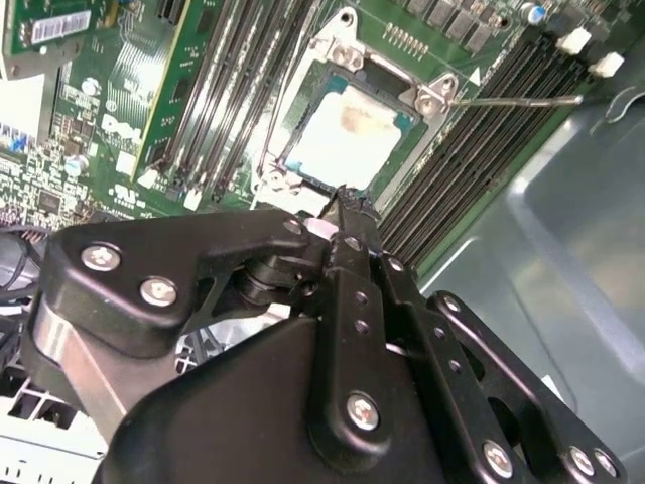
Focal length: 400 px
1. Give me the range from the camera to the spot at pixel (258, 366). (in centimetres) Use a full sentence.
From the lens, the spot at pixel (258, 366) is about 6.9 cm away.
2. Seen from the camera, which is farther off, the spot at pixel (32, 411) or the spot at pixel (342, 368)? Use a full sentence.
Looking at the spot at pixel (32, 411) and the spot at pixel (342, 368), the one further back is the spot at pixel (32, 411).
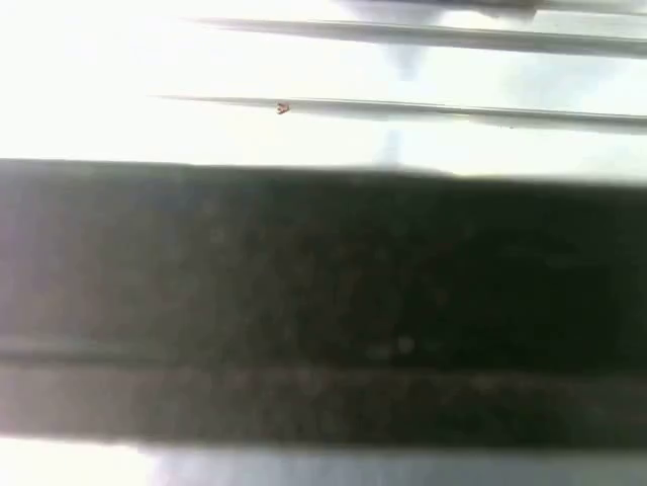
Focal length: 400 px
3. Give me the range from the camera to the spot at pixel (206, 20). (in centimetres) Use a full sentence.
From the lens, the spot at pixel (206, 20) is about 19.7 cm away.
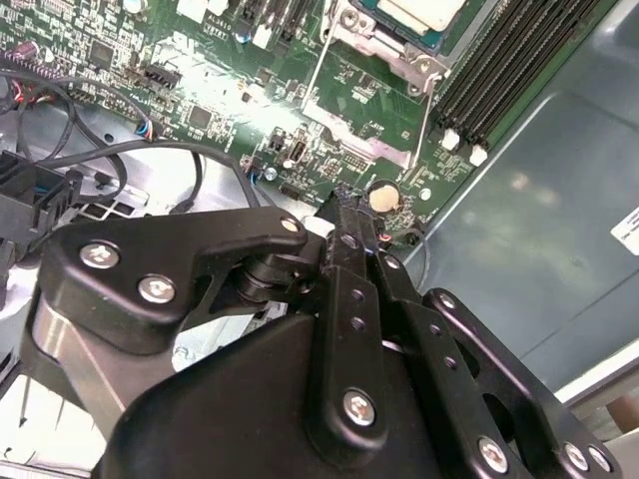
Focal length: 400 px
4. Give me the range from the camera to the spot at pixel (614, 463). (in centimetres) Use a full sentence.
From the lens, the spot at pixel (614, 463) is about 8.4 cm away.
